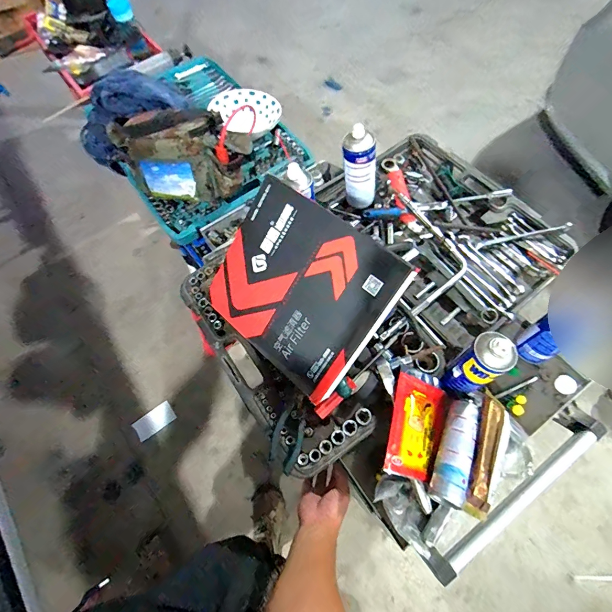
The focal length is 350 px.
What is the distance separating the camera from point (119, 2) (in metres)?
1.23

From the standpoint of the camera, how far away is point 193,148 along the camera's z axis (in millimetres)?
766

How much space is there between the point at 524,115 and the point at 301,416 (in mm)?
2346

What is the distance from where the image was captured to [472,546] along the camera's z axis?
1.884 ft

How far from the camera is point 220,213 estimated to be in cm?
91.7

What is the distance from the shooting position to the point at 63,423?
1.53 metres

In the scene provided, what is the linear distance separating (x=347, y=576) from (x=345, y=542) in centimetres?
9.9

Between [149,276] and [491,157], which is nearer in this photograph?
[149,276]

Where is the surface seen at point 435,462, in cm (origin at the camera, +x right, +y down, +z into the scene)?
(21.0, 25.4, 56.8)

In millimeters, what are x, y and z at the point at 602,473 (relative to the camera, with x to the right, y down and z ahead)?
(1125, 635, 1330)

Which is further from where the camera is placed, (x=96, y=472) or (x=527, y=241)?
(x=96, y=472)

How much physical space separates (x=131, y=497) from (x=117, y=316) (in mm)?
773

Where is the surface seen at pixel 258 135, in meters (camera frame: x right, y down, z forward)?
(-0.137, -0.491, 1.011)

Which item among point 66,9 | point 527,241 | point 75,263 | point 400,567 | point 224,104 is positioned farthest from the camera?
point 75,263

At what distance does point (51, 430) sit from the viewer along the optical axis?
1511mm

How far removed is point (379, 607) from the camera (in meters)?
1.16

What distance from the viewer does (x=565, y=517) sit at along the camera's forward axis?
132.9 cm

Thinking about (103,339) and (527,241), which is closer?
(527,241)

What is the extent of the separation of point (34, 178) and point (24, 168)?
70mm

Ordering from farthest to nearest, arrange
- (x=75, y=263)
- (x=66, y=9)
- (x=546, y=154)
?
(x=546, y=154), (x=75, y=263), (x=66, y=9)

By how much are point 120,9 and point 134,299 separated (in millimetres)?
1101

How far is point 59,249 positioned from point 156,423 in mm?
1152

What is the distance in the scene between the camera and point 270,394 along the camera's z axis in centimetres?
63.2
